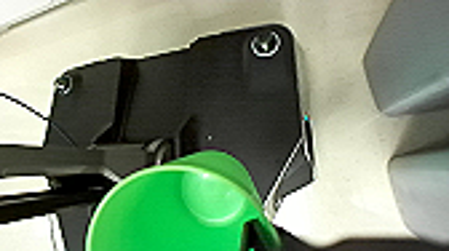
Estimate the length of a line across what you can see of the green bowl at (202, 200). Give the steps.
Real size ≈ 8.3 cm
Opposite edges: (102, 200), (260, 200)
Size in pixels = 260 - 102 = 158 px
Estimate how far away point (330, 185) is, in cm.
67.9
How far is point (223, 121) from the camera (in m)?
0.468
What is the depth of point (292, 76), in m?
0.452
